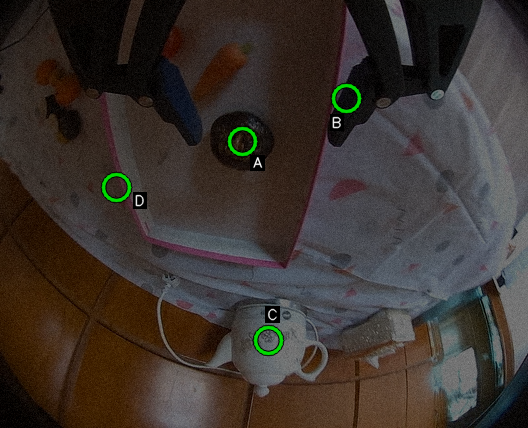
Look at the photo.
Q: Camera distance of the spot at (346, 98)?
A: Looks like 7.8 cm.
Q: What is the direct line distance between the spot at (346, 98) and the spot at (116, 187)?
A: Roughly 28.5 cm.
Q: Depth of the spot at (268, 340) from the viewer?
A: I'd estimate 27.8 cm.
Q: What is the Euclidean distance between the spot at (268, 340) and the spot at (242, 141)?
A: 31.1 cm or so.
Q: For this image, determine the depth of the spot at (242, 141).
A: I'd estimate 14.0 cm.
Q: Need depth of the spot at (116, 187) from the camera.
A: Maybe 22.5 cm.
